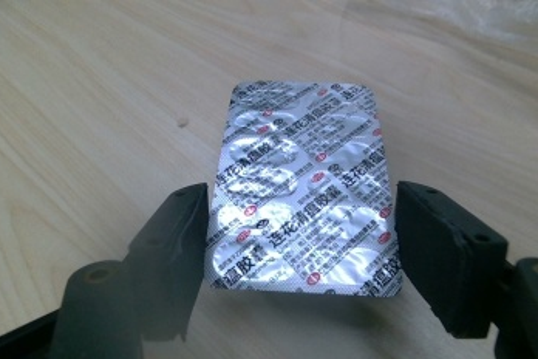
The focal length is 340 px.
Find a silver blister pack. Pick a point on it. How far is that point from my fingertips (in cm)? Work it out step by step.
Where the fingertips would meet: pixel (299, 205), depth ≈ 11.2 cm
Silver blister pack: pixel (302, 237), depth ≈ 8.8 cm
Ahead = object depth − fingertip depth = 8.8 − 11.2 = -2.4 cm
Right of the fingertips ≈ -0.1 cm
Down from the fingertips ≈ 0.7 cm
Straight-line distance = √(ahead² + right² + down²) = √((-2.4)² + (-0.1)² + 0.7²) = 2.5 cm
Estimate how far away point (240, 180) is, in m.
0.095
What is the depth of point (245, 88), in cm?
12.7
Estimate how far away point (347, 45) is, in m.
0.187
